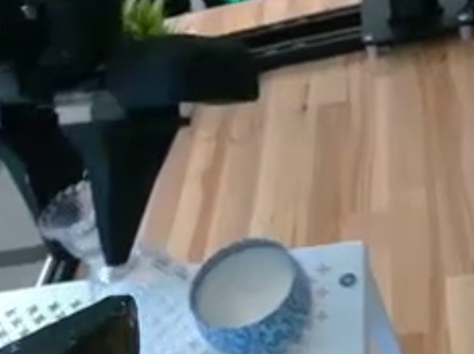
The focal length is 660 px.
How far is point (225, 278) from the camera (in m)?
0.343
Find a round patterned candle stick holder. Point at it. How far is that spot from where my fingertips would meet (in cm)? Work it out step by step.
Where the fingertips would meet: at (377, 340), depth: about 11.0 cm
Round patterned candle stick holder: at (252, 288), depth: about 33.3 cm
Ahead = object depth - fingertip depth = 33.3 - 11.0 = 22.3 cm
Right of the fingertips: about -4.3 cm
Down from the fingertips: about 1.2 cm
Straight-line distance = sqrt(ahead^2 + right^2 + down^2) = sqrt(22.3^2 + (-4.3)^2 + 1.2^2) = 22.7 cm
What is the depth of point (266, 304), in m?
0.323
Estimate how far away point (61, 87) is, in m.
0.298
